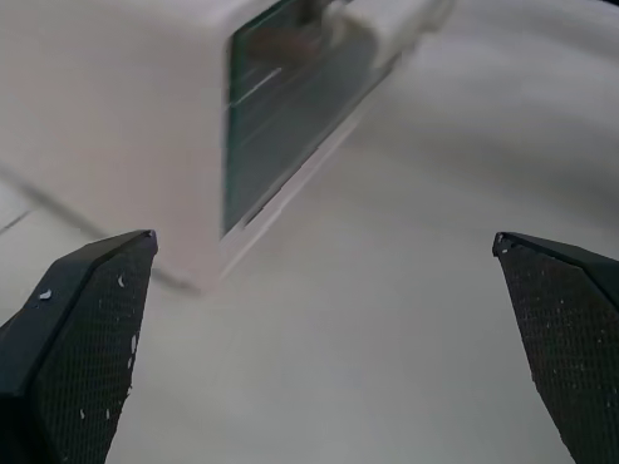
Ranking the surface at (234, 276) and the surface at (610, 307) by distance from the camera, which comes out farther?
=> surface at (234, 276)
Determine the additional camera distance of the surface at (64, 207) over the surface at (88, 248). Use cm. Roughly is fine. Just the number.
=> 21
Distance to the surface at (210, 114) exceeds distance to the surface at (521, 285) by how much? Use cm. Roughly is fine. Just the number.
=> 9
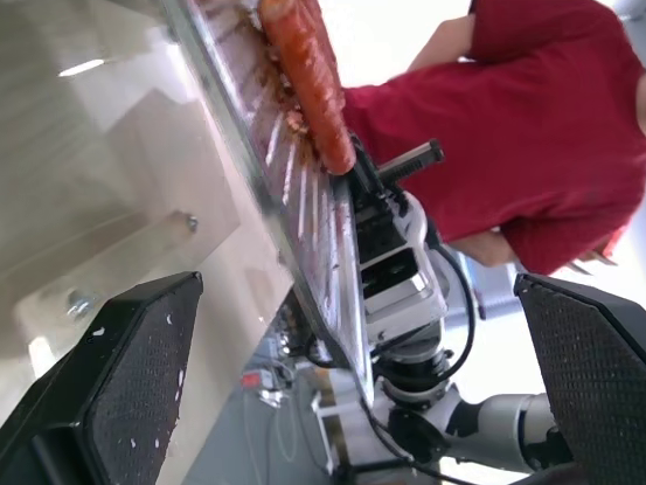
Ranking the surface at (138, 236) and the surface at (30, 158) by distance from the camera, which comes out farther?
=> surface at (138, 236)
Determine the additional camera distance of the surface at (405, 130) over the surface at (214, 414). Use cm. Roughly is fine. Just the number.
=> 57
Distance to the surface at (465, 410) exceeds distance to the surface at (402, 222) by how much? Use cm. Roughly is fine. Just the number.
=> 12
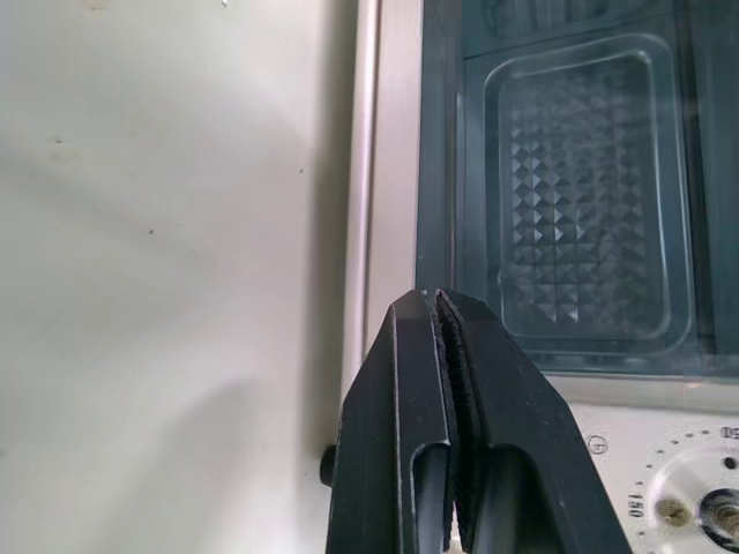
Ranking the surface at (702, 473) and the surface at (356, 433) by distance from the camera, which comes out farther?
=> surface at (702, 473)
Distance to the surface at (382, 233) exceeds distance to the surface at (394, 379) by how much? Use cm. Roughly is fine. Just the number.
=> 9
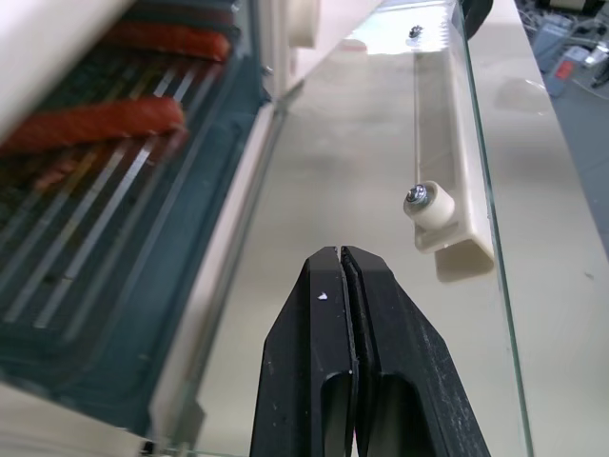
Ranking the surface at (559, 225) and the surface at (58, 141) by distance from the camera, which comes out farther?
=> surface at (559, 225)
